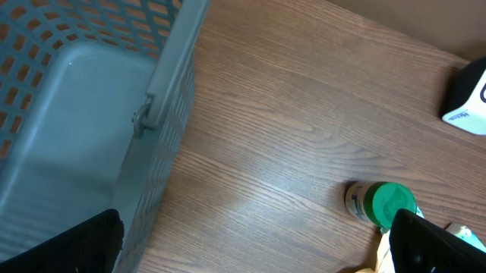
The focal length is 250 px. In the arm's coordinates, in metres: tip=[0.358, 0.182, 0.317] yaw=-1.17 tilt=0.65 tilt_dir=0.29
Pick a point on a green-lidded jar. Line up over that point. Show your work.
Green-lidded jar: at (375, 199)
Going straight down, the gripper lands at: (226, 193)
Gap right in the picture ≈ 0.173 m
Gap up in the picture ≈ -0.003 m
Picture right, in the arm's axes = (cos(yaw), sin(yaw)) = (cos(-1.17), sin(-1.17)) = (0.390, -0.921)
Picture up, in the arm's axes = (-sin(yaw), cos(yaw)) = (0.921, 0.390)
Move = gap right × picture right + gap up × picture up = 0.173 × (0.390, -0.921) + (-0.003) × (0.921, 0.390) = (0.065, -0.161) m
Target = tip + move = (0.358, 0.182) + (0.065, -0.161) = (0.423, 0.021) m
Length of the move = √(0.065² + (-0.161)²) = 0.174 m
Lined up before moving (within 0.02 m)? 0.174 ≥ 0.02, so no
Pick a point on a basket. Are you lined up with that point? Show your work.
Basket: at (96, 55)
Going straight down, the gripper lands at: (226, 193)
Gap right in the picture ≈ -0.230 m
Gap up in the picture ≈ 0.229 m
Picture right, in the arm's axes = (cos(yaw), sin(yaw)) = (cos(-1.17), sin(-1.17)) = (0.390, -0.921)
Picture up, in the arm's axes = (-sin(yaw), cos(yaw)) = (0.921, 0.390)
Move = gap right × picture right + gap up × picture up = -0.230 × (0.390, -0.921) + 0.229 × (0.921, 0.390) = (0.121, 0.301) m
Target = tip + move = (0.358, 0.182) + (0.121, 0.301) = (0.479, 0.483) m
Length of the move = √(0.121² + 0.301²) = 0.324 m
Lined up (within 0.02 m)? 0.324 ≥ 0.02, so no
